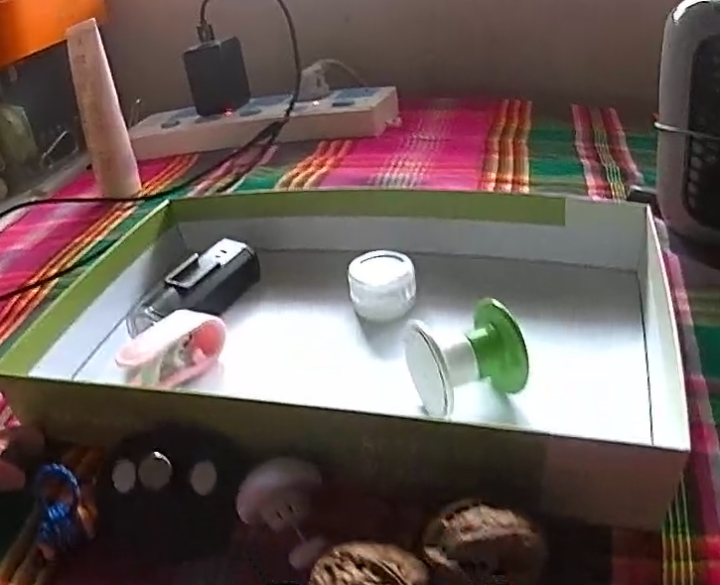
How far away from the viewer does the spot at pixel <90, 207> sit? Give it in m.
The distance between the lens and the spot at pixel <90, 207> is 0.456 m.
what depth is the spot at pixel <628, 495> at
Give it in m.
The spot at pixel <628, 495> sits 0.145 m from the camera.
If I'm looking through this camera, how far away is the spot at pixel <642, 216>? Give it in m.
In this image, the depth of the spot at pixel <642, 216> is roughly 0.248 m.
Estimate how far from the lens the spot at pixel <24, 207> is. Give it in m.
The distance from the camera to the spot at pixel <24, 207> comes out to 0.513 m.
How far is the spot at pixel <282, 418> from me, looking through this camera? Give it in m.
Seen from the camera, the spot at pixel <282, 418> lies at a depth of 0.168 m.
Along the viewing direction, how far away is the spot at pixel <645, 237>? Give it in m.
From the viewpoint of this photo, the spot at pixel <645, 237> is 0.245 m away.
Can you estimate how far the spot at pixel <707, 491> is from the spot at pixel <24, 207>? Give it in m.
distance from the spot at pixel <24, 207> to the spot at pixel <707, 491> is roughly 0.569 m
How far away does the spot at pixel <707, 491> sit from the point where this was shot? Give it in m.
The spot at pixel <707, 491> is at a depth of 0.160 m.
